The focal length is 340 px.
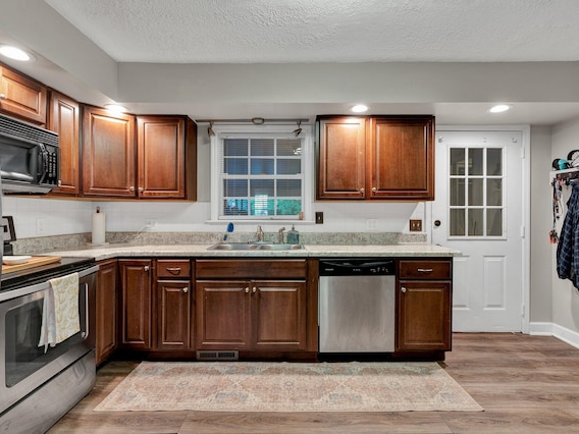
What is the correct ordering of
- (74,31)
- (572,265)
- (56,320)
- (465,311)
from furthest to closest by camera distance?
(465,311), (572,265), (74,31), (56,320)

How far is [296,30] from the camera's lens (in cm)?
225

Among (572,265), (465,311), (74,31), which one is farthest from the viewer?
(465,311)

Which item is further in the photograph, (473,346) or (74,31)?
(473,346)

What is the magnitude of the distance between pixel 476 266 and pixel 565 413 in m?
1.61

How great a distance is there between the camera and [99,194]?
9.44 feet

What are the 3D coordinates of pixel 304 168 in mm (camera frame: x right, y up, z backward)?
(150, 488, -3458)

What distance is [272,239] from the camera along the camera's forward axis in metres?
3.37

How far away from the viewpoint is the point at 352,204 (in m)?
3.43

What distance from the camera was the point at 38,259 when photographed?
2041 mm

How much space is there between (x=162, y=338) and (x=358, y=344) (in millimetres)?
1560

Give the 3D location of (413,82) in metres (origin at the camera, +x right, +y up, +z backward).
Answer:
(0.99, 1.07, -2.73)

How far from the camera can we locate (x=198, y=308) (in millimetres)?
2734

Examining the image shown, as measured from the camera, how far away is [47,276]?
1.90 metres

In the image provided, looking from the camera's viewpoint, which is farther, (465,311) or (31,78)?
(465,311)

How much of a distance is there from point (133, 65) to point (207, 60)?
0.60 metres

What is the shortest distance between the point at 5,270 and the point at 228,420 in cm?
146

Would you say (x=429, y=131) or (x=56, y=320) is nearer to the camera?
(x=56, y=320)

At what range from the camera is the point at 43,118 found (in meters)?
2.36

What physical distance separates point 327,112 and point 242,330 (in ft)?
6.43

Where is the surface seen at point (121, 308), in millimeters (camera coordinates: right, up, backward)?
(-1336, -728, -2731)

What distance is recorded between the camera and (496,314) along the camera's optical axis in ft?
11.5

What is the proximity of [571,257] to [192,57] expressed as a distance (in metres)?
3.62
